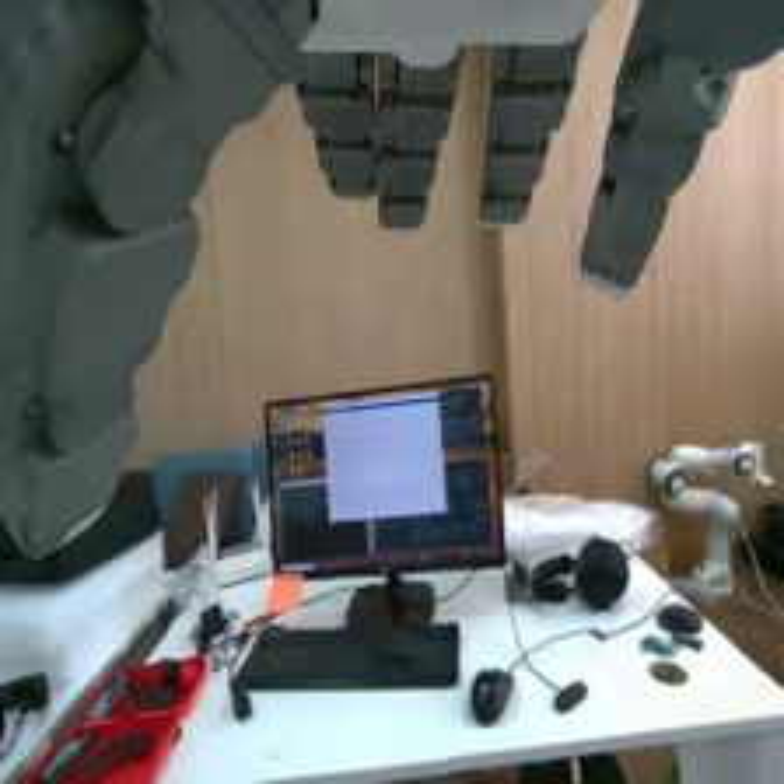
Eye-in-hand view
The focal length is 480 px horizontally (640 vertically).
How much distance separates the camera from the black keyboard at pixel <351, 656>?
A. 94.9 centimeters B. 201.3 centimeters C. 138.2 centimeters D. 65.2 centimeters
A. 94.9 centimeters
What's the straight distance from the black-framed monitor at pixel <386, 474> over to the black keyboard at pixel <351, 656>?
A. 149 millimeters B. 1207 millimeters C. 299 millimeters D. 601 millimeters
C. 299 millimeters
